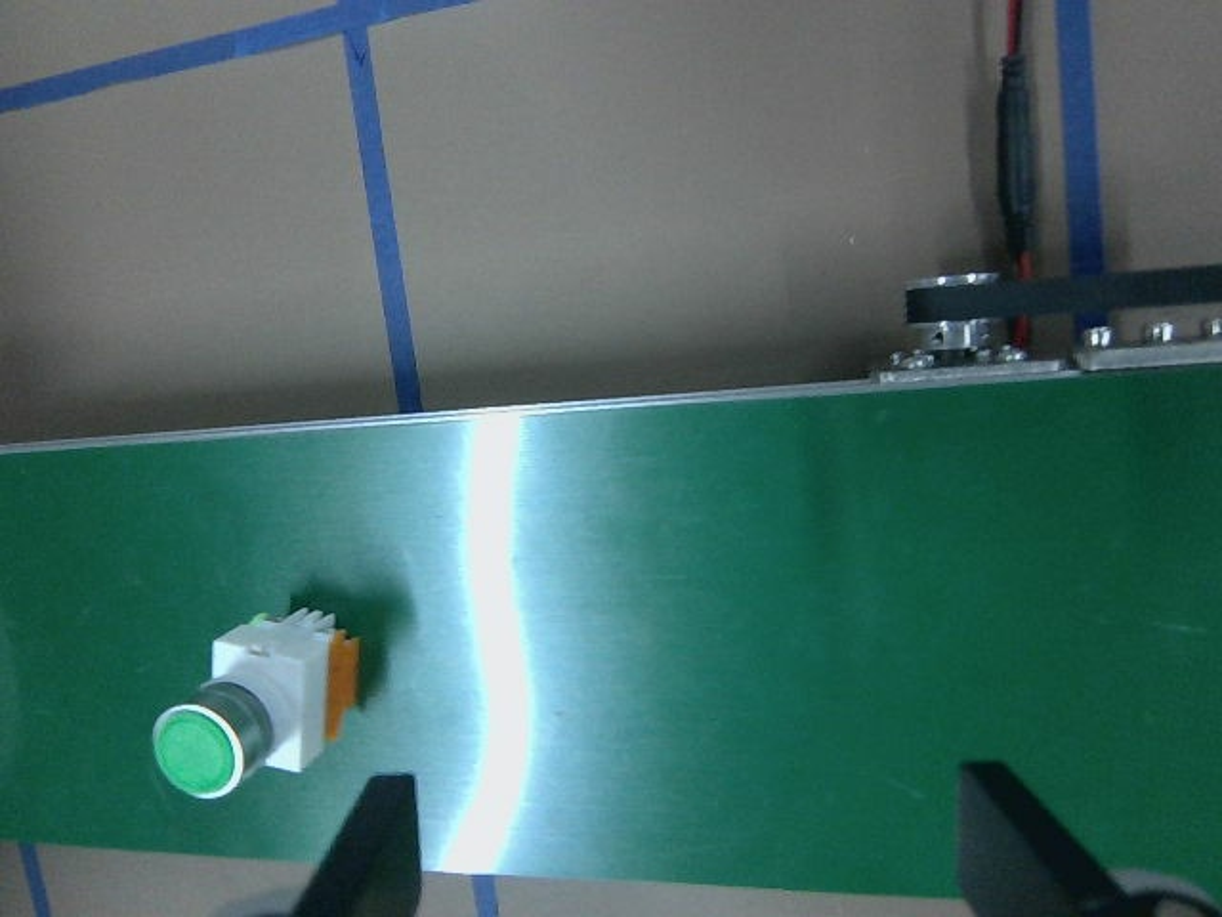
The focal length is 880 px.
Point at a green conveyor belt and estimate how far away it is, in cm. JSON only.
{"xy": [694, 640], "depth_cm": 26.1}
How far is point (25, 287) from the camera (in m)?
0.375
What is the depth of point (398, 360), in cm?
34.2
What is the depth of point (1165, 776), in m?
0.238
